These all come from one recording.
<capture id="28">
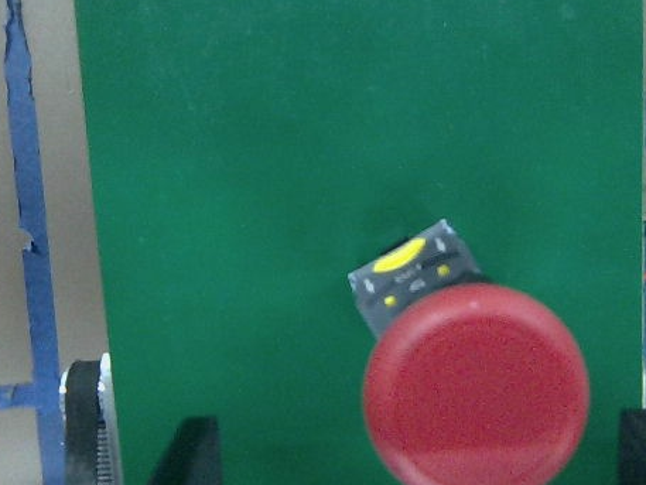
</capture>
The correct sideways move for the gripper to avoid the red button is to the left.
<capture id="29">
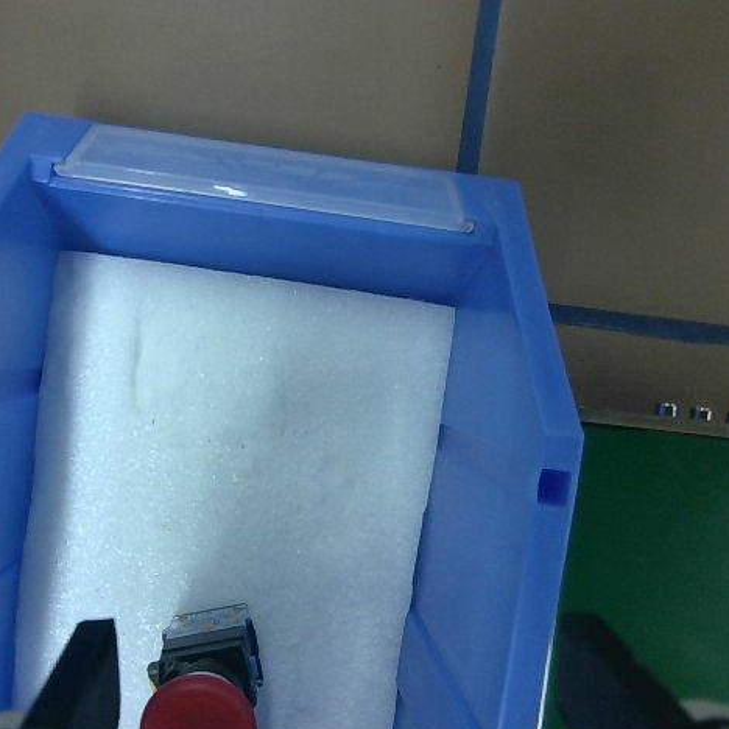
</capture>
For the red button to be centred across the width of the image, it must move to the right.
